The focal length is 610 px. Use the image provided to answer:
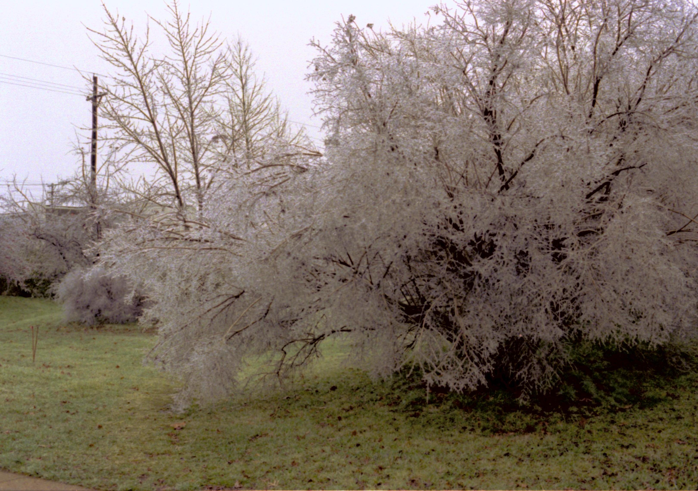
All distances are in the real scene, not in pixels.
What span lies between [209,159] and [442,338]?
11.3 m

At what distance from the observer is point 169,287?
29.1ft

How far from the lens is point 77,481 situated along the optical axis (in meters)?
6.38

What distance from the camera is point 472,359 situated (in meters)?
8.20

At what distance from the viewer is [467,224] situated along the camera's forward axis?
7164mm

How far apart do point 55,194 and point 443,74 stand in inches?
958

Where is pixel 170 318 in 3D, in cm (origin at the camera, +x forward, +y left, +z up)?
(912, 268, -110)

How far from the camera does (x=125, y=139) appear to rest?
17.3 m

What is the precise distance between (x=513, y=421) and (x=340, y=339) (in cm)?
286

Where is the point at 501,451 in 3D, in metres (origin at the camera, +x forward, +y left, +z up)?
(6.91, -1.74, -2.35)

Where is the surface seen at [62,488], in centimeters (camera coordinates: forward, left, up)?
(614, 289, -246)

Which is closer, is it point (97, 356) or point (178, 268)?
point (178, 268)

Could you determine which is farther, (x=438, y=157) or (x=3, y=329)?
(x=3, y=329)

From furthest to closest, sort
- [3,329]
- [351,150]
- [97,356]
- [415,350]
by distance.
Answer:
[3,329]
[97,356]
[415,350]
[351,150]

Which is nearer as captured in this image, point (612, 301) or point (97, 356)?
point (612, 301)

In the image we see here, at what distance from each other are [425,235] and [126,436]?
4.78m

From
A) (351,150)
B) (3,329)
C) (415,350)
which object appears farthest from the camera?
(3,329)

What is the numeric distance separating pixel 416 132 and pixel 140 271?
14.9 ft

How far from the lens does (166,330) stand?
9109 millimetres

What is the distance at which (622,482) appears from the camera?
5.91m

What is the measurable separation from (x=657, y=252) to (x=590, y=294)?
0.85m

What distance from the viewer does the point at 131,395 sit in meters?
10.6

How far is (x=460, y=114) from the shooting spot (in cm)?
751
